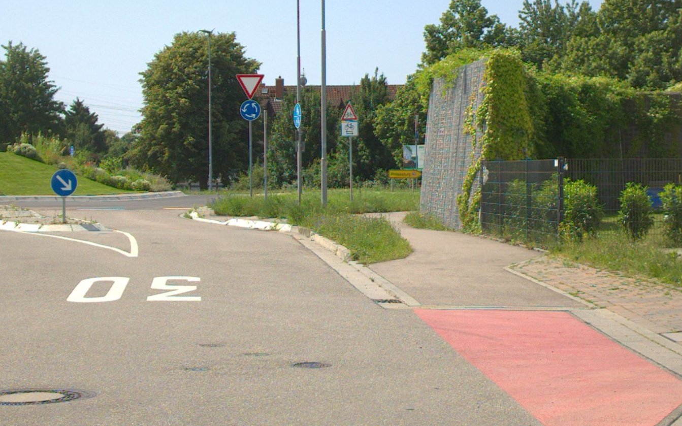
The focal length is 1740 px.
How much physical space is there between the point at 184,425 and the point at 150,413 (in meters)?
0.52

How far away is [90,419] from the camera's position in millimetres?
10029

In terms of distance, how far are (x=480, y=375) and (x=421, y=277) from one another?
10.0 meters

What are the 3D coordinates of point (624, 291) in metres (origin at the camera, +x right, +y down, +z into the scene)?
(3.32, 0.91, 20.45)

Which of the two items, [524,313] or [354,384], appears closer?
[354,384]

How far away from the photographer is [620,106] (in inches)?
2116

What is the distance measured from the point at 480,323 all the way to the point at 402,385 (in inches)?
201

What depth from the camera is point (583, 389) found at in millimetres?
11933

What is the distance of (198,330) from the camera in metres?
15.5

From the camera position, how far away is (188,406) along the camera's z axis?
10.6m

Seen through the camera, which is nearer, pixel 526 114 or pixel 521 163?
pixel 521 163

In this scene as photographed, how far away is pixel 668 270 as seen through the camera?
22.2 metres

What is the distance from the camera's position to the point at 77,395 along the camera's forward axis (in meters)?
11.1

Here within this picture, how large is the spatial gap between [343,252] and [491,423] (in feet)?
60.7

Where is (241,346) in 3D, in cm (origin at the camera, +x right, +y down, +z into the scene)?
(-82, 109, 1437)

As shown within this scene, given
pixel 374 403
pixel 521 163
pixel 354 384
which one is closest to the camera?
pixel 374 403

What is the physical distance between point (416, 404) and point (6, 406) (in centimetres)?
254

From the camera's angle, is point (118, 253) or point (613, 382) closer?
point (613, 382)

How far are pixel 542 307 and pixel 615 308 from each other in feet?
2.65

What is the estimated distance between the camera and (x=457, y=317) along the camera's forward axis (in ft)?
57.5

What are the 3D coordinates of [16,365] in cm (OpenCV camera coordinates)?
(-243, 114, 1305)

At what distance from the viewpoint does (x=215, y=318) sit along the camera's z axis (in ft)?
55.2

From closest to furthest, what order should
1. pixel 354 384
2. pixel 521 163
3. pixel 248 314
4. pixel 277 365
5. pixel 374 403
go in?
pixel 374 403
pixel 354 384
pixel 277 365
pixel 248 314
pixel 521 163
